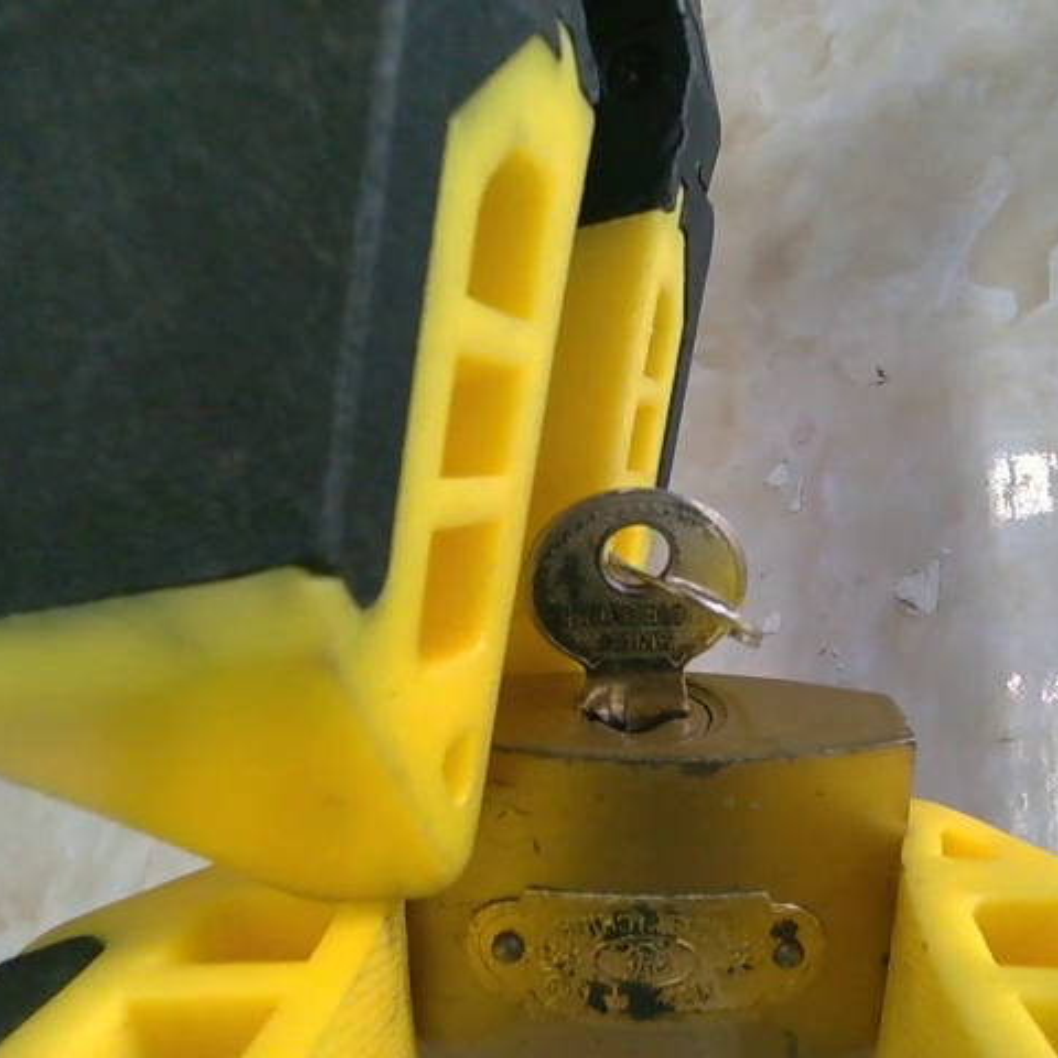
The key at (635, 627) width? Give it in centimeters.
The key at (635, 627): about 2.0 cm.

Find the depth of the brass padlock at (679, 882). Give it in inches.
Roughly 2.8 in.

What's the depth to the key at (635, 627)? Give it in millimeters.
82 mm from the camera.

